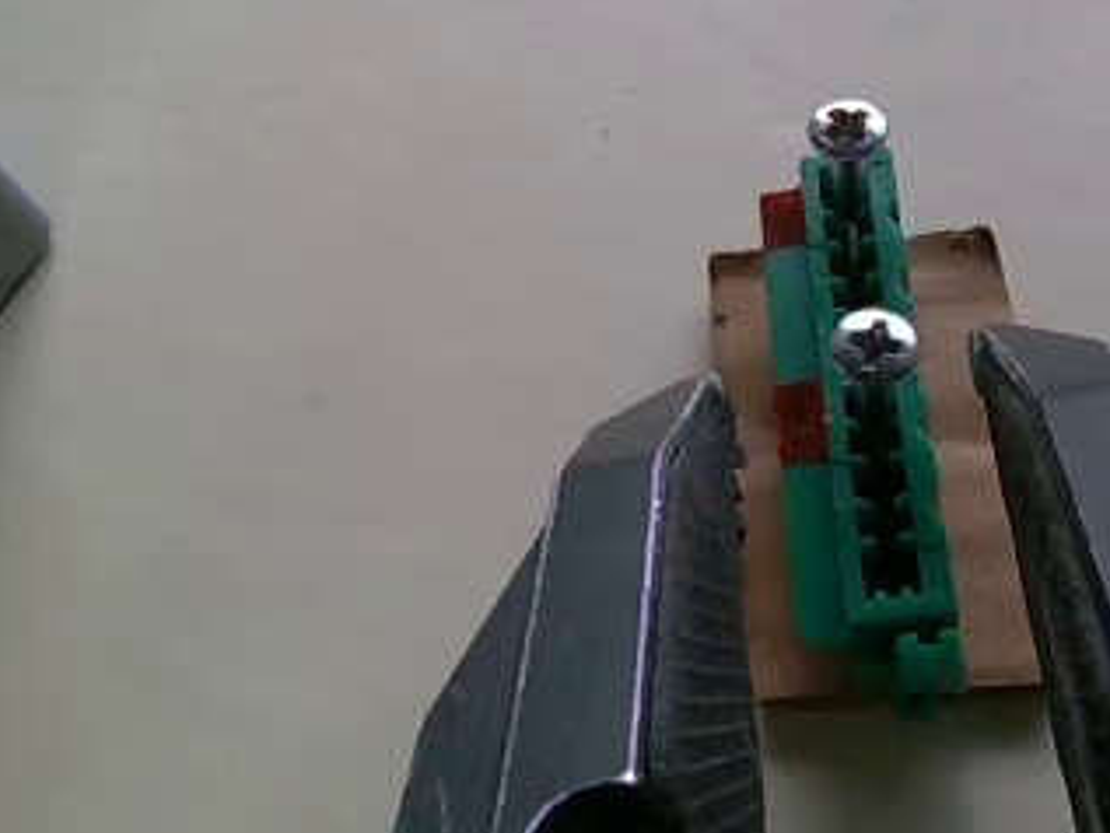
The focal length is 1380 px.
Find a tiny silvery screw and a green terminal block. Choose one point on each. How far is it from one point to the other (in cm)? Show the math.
Tiny silvery screw: at (877, 348), depth ~ 10.5 cm
Green terminal block: at (870, 547), depth ~ 10.1 cm
Offset across the image ~ 1.5 cm
Depth offset = 10.5 - 10.1 = 0.4 cm
Distance = sqrt(offset across the image**2 + depth offset**2) = sqrt(1.5**2 + 0.4**2) = 1.6 cm
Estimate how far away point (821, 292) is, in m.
0.11
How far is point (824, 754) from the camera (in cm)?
10.9
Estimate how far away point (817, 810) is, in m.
0.11
